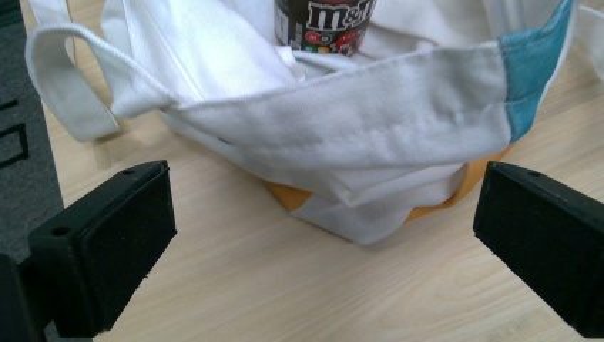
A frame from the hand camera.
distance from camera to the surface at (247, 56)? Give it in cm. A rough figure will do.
15cm
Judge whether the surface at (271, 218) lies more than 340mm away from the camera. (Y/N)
N
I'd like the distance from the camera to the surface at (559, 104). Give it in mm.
208mm
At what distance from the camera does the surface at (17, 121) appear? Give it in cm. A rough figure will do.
91cm
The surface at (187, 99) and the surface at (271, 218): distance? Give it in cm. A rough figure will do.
9cm
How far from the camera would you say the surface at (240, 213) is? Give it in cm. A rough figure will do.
20cm
